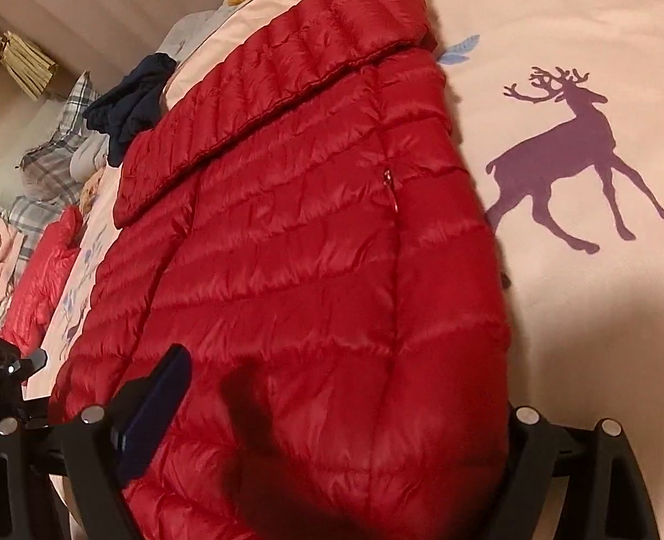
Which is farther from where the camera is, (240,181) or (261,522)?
(240,181)

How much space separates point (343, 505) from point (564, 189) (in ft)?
0.447

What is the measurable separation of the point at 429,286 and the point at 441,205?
3.4 cm

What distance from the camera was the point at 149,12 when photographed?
39.06 inches

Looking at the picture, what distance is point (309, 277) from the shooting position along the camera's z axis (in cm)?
14.1

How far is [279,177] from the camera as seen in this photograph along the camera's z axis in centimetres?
18.9

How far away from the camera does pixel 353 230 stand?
0.456 ft

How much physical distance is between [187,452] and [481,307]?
132 millimetres

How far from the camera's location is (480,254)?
104 mm

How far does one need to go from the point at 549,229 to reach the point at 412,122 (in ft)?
0.261

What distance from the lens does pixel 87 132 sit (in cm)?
102.4

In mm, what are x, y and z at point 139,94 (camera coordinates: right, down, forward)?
(-469, -432, 642)

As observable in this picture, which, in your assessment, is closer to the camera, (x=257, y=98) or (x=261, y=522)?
(x=261, y=522)

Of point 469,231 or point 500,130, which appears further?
point 500,130

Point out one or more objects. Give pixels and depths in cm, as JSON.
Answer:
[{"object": "hem", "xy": [171, 508], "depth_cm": 11.0}, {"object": "dark navy garment", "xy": [134, 101], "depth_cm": 64.3}]

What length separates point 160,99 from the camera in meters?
0.664

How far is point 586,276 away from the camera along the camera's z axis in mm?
91

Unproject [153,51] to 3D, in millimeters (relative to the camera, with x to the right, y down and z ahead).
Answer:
(-839, -1048, 1180)
